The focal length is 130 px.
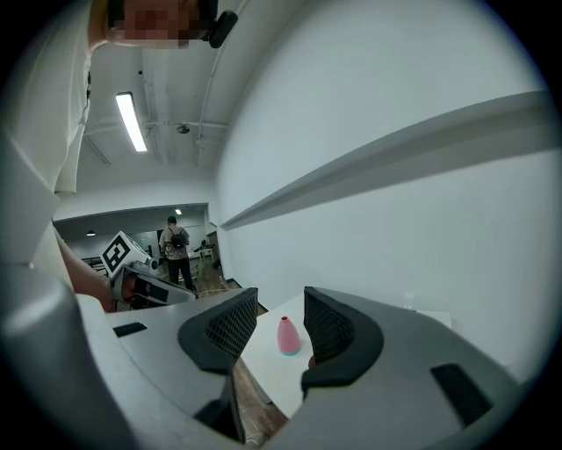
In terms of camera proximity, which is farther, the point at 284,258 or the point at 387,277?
the point at 284,258

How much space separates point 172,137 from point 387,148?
11.624 feet

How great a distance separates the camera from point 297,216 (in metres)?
1.050

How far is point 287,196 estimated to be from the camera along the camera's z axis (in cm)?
112.7

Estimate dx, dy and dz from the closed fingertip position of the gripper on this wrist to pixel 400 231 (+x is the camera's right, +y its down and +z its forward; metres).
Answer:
(0.550, -0.015, 0.365)

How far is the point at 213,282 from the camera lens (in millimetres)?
3277

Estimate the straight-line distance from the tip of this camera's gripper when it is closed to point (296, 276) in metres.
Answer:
1.104

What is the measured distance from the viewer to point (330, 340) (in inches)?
2.76

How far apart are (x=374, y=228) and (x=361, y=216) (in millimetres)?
93

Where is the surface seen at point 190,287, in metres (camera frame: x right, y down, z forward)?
(-2.210, 1.637, 2.818)

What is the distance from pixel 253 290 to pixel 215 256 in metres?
6.003

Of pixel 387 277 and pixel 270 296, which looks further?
pixel 270 296

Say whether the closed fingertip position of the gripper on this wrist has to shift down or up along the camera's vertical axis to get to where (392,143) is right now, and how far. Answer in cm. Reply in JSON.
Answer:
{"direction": "up", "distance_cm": 38.6}

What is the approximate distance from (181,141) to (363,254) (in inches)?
146.84

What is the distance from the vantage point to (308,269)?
98.3 centimetres

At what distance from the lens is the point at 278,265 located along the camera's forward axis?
1.339 metres

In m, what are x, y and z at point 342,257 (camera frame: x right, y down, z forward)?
(0.383, 0.209, 0.737)

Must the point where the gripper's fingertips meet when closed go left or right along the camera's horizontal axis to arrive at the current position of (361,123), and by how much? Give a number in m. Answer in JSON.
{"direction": "right", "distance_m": 0.349}

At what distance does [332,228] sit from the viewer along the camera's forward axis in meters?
0.787

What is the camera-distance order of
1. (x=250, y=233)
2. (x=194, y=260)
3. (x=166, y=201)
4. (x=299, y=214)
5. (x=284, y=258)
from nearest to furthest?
(x=299, y=214) → (x=284, y=258) → (x=250, y=233) → (x=166, y=201) → (x=194, y=260)

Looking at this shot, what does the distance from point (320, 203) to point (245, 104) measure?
1.648 metres

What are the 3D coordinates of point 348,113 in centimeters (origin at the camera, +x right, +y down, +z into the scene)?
(31.1, -48.9, 45.9)

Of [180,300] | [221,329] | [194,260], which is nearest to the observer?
[221,329]

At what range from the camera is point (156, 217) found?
14.008ft

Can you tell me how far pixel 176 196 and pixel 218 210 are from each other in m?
1.144

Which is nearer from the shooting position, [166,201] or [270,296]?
[270,296]

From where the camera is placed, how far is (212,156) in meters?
2.947
